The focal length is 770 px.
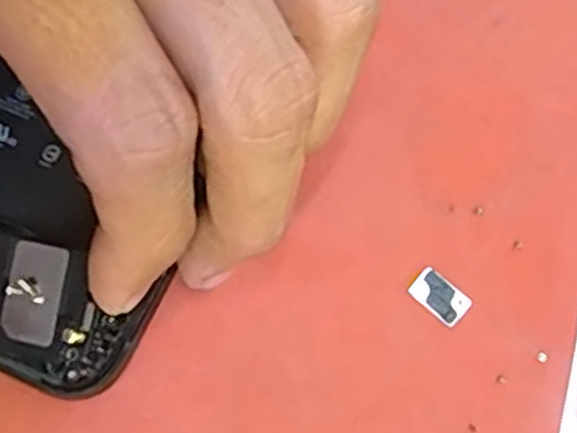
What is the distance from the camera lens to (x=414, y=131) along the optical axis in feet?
0.563

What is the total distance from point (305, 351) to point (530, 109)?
0.243ft

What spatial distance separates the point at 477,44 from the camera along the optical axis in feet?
0.581

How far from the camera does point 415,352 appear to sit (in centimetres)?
15.7

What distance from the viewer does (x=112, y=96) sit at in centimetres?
11.1

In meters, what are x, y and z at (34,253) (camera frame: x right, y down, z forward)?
(-0.049, 0.007, 0.153)

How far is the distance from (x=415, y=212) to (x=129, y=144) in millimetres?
73

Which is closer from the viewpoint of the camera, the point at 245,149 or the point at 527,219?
the point at 245,149

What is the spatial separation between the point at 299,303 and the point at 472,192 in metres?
0.044

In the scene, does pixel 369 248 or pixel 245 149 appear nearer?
pixel 245 149

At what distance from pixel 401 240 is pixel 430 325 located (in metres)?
0.019

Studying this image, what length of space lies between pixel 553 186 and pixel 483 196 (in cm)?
1.6

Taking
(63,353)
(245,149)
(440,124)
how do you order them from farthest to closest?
1. (440,124)
2. (63,353)
3. (245,149)

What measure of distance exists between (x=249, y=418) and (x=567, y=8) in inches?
4.68

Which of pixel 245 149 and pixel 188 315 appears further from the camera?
pixel 188 315

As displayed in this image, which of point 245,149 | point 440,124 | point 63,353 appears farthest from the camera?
point 440,124

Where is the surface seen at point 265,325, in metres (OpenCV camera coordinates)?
(-0.005, 0.022, 0.159)

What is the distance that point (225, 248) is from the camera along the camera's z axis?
0.464ft

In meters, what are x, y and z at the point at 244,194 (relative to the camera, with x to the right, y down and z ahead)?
(-0.007, -0.004, 0.129)

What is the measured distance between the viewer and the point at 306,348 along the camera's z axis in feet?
0.517

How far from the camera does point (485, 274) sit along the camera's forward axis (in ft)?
0.526

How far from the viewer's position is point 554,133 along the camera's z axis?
169 millimetres

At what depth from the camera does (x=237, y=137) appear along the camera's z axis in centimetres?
12.0
